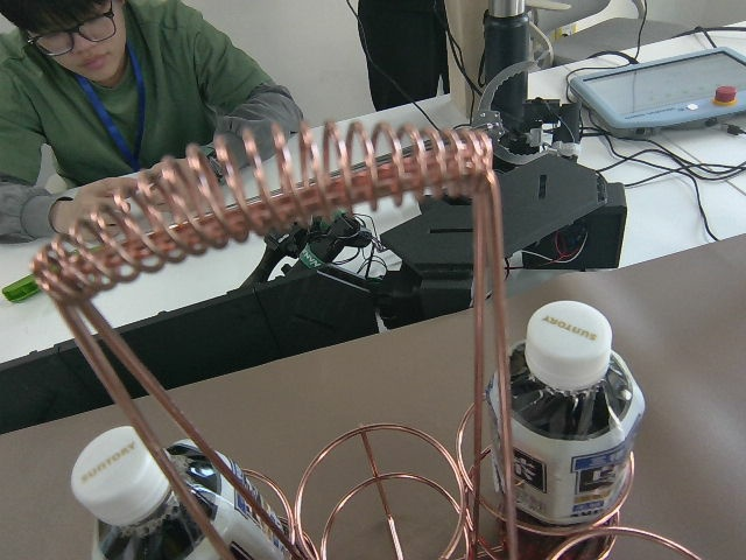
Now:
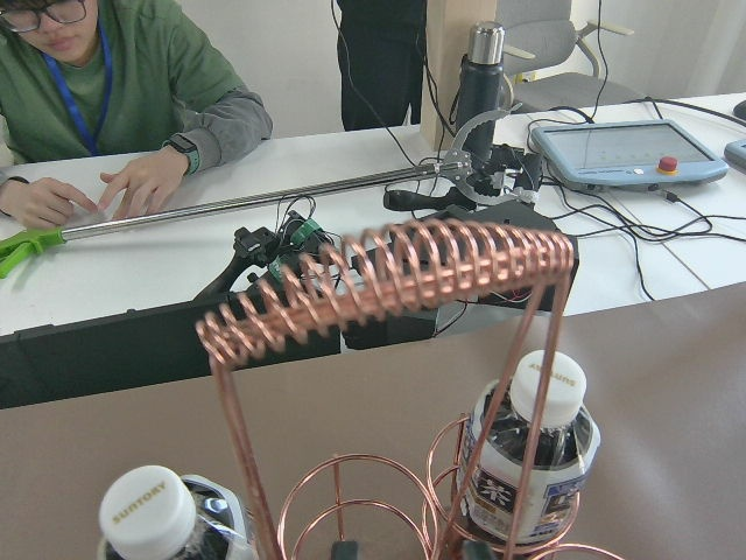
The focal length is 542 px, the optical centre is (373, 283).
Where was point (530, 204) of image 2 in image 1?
[572, 158]
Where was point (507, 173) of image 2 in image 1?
[544, 128]
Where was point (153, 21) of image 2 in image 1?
[176, 31]
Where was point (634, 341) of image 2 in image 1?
[697, 288]
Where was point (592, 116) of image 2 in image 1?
[636, 56]
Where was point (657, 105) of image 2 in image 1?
[710, 34]
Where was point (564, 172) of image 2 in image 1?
[609, 119]
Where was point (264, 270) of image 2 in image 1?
[295, 259]
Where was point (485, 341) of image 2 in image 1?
[527, 305]
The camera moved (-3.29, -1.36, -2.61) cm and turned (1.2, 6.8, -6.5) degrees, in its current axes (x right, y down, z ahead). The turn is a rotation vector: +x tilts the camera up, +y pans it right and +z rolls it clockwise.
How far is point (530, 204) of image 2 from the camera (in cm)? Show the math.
Same point in image 1: (572, 158)
Lens distortion: small
Without the rotation = (572, 158) rotated by (-1.2, -6.8, 6.5) degrees = (513, 193)
Shift in x = 513 - 530 = -17 px
Pixels from centre = 513 - 373 = 140 px
Depth = (focal length * move right - pixels from centre * move ahead) / shift = (542 * (-3.29) - 140 * (-2.61)) / (-17) = (-1783.18 - (-365.4)) / (-17) = -1417.78 / (-17) = 83.4 cm
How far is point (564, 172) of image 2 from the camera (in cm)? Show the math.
Same point in image 1: (609, 119)
Lens distortion: small
Without the rotation = (609, 119) rotated by (-1.2, -6.8, 6.5) degrees = (550, 161)
Shift in x = 550 - 564 = -14 px
Pixels from centre = 550 - 373 = 177 px
Depth = (focal length * move right - pixels from centre * move ahead) / shift = (542 * (-3.29) - 177 * (-2.61)) / (-14) = (-1783.18 - (-461.97)) / (-14) = -1321.21 / (-14) = 94.4 cm
